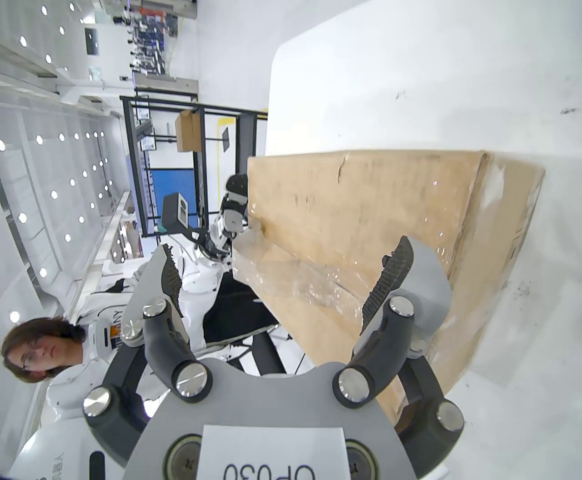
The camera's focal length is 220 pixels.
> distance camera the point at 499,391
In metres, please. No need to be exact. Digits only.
0.22
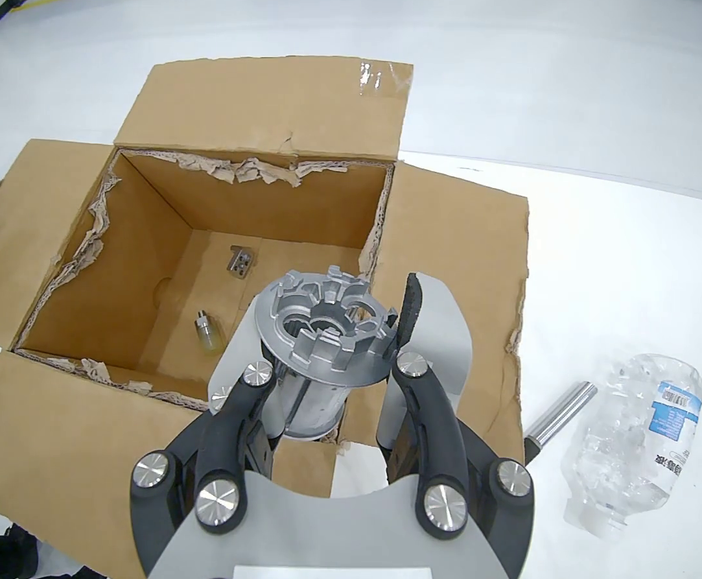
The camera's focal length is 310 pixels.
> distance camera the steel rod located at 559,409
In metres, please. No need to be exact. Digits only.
0.32
